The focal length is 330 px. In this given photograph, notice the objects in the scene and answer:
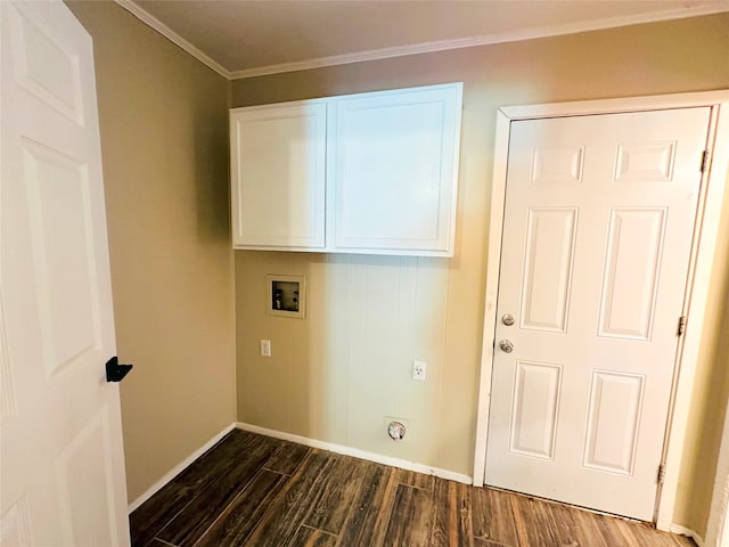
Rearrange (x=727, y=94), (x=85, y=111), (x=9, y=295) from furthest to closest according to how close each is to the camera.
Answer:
1. (x=727, y=94)
2. (x=85, y=111)
3. (x=9, y=295)

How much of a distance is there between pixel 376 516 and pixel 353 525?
128 millimetres

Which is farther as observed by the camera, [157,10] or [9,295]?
[157,10]

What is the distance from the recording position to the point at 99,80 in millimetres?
1414

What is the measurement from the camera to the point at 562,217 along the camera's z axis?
1655 mm

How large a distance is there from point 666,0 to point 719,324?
1424 mm

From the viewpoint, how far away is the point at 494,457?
1.87 m

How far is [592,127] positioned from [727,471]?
65.2 inches

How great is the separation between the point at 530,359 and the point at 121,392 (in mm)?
2075

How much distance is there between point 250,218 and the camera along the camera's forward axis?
1.88 m

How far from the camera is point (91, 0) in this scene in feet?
4.48

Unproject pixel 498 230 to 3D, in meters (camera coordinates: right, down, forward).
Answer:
(0.71, -0.23, 1.74)

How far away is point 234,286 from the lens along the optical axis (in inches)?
90.6

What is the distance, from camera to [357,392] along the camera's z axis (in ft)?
6.89

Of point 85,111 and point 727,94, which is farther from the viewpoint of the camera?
point 727,94

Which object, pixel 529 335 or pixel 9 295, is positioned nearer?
pixel 9 295

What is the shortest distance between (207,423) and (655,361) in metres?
2.58

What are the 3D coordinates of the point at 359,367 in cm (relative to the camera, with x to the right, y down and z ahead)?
(-3, 59, 208)

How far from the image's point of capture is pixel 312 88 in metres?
1.99

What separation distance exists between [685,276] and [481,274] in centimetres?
89

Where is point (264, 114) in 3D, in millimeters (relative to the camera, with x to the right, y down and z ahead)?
(-535, -853, 1768)

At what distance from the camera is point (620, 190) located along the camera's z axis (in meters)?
1.56

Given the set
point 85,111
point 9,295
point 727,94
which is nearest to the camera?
point 9,295
